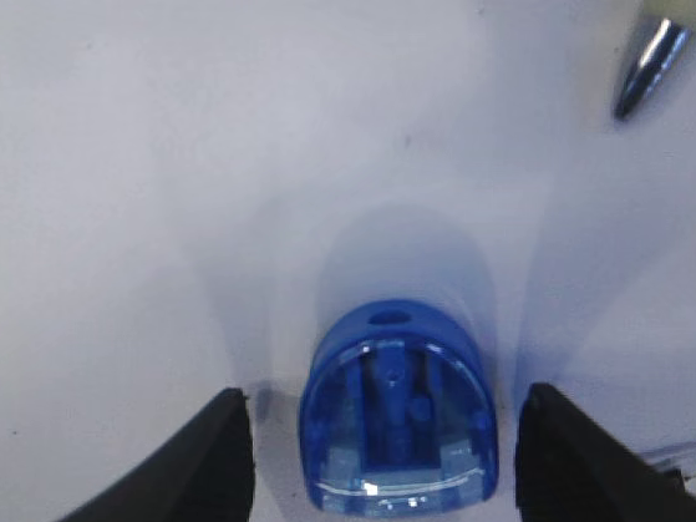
Vertical misalignment, gripper frame, to the grey pen at (667,24): how much and which way? [inches] Use a full sentence.
Answer: On the wrist cam picture, the grey pen at (667,24) is away from where the fingers aim, vertically, by 2.7 in up.
Could you tell me how far to the left or right the blue pencil sharpener is from the fingers? [inches] Use a full sentence.
Answer: In the left-right direction, the blue pencil sharpener is displaced from the claw by 0.1 in right.
what sideways move puts the gripper in line with the grey pen at (667,24)? [inches] Use a full sentence.
Answer: Laterally, the grey pen at (667,24) lies away from the gripper tips by 1.8 in right.
Distance from the jaw tips to the grey pen at (667,24) along the approach axis? [inches] Use a full sentence.
Answer: The remaining forward travel before the fingers are even with the grey pen at (667,24) is 0.3 in.
